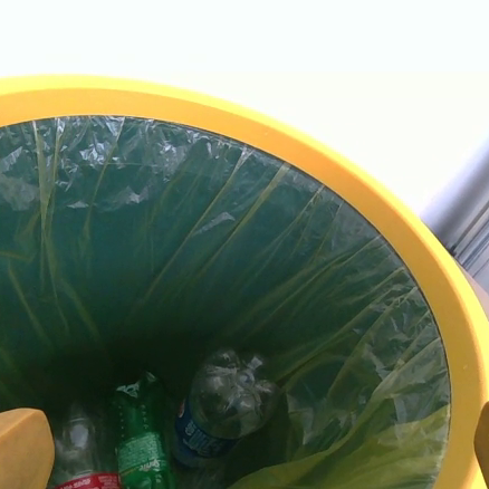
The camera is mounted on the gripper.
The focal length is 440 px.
- To put the green bottle @ 144,471 at the image centre by turning the camera, should the camera turn left or right?
- left
- Suppose the green bottle @ 144,471 was the goal and the gripper had been traveling to the right as the camera sees it. Has it overshot or stopped short?
- overshot
